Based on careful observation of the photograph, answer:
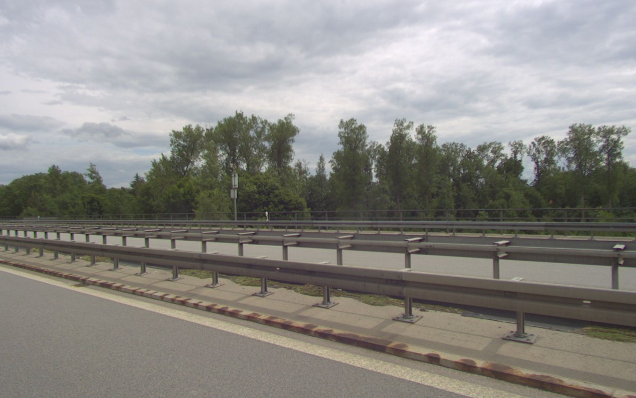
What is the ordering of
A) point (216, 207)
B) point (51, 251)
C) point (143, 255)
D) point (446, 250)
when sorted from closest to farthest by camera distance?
point (446, 250), point (143, 255), point (51, 251), point (216, 207)

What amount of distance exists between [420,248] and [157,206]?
72280mm

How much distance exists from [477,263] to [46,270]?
10683mm

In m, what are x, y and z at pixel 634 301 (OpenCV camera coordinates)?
(2.68, 0.84, 3.73)

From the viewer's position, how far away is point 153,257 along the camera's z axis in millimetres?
8540

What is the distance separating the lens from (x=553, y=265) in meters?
8.63

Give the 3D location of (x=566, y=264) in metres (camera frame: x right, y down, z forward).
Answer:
(4.73, 1.22, 8.39)

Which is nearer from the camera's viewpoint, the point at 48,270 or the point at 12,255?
the point at 48,270

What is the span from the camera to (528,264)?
8.75 metres

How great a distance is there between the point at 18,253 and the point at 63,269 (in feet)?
19.5

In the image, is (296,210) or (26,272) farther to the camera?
(296,210)

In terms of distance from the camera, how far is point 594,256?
559 cm

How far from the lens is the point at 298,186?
77722mm

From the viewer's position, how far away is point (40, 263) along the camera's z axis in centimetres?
1225

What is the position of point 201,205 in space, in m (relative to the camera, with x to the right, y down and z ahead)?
(-19.27, 1.09, 70.95)

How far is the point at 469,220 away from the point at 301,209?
5539cm

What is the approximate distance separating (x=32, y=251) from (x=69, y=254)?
10.2 ft

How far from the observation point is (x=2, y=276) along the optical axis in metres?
10.3

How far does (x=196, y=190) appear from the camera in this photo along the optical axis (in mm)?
72387

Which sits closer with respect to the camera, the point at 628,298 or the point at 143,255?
the point at 628,298

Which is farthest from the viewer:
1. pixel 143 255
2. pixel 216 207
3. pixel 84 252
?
pixel 216 207

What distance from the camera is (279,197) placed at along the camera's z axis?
71861mm

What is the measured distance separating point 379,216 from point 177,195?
5751 cm
